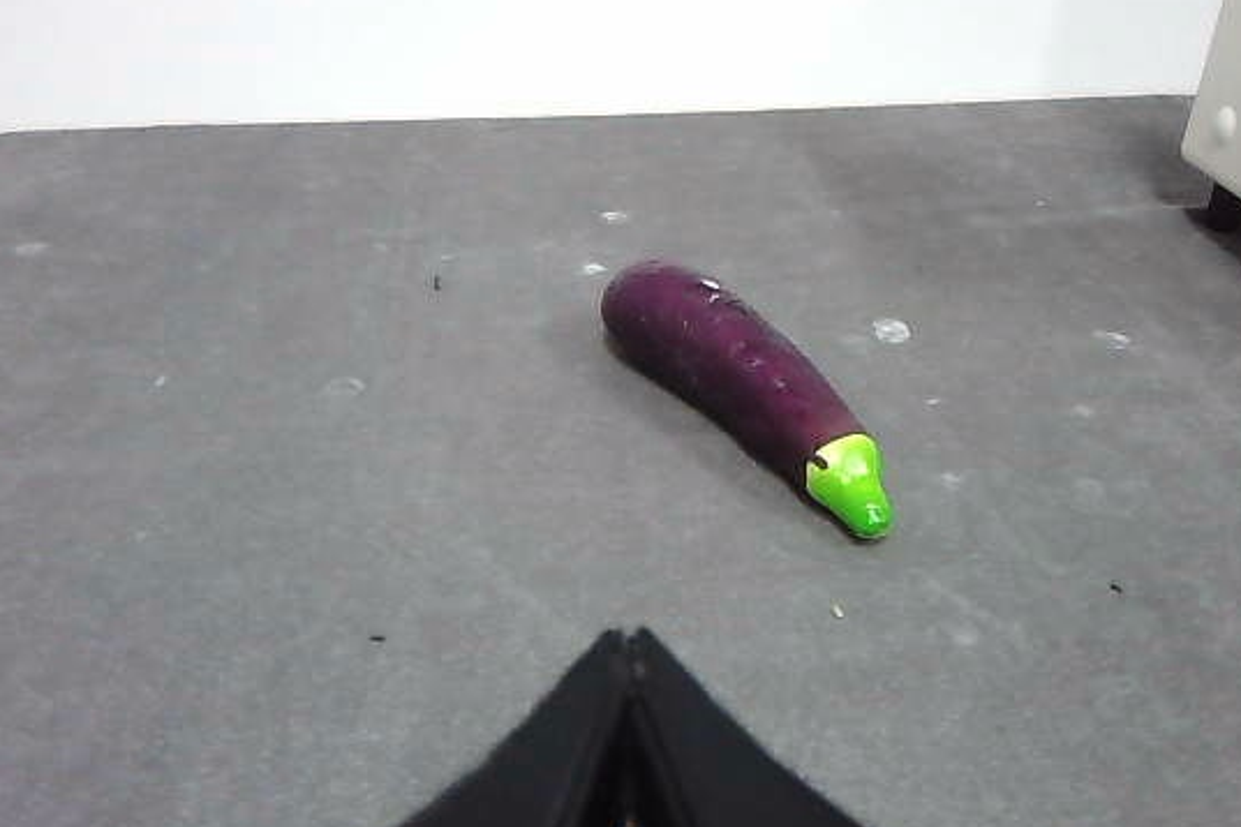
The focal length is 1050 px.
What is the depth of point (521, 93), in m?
0.716
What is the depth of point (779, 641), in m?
0.301
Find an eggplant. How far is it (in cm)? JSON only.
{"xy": [678, 322], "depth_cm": 39.3}
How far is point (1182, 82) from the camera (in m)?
0.754
